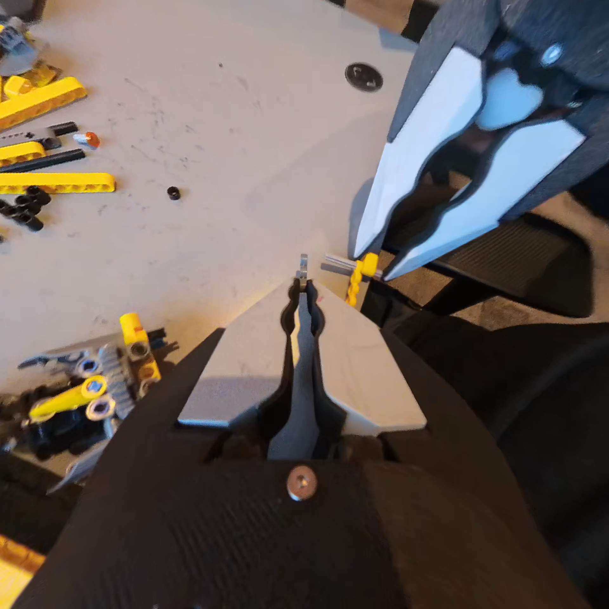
Would the spot at pixel <400, 245> be farther from the viewpoint than the spot at pixel <199, 500>? Answer yes or no.

Yes.

Kindly provide the distance between the pale worktop at pixel <230, 148> and the grey axle at pixel <336, 264>. Give it in centimeters. Round it. Spell it out.

Twelve centimetres.

how far between the yellow connector at pixel <367, 265> and the spot at pixel <400, 245>
Give it in centimeters. Round it. Spell it out.

Eight centimetres.

Compute the depth of the grey axle at pixel <336, 264> in camera coordinates. Give it in centimeters. Round it. Spell it out.

Seventeen centimetres.

How much farther from the camera is the spot at pixel <605, 315> than the spot at pixel <351, 119> in centimeters? Round it. Spell it out.

Eighty-six centimetres.

hey which is further back, the pale worktop at pixel <230, 148> or the spot at pixel <580, 31>

The pale worktop at pixel <230, 148>.

Checking: how far is the yellow connector at pixel <367, 265> from my camera right now in centimeters? Round it. Spell it out.

Sixteen centimetres.

Which one is farther, camera-wise: the spot at pixel <500, 55> or the spot at pixel <397, 591>?

The spot at pixel <500, 55>.

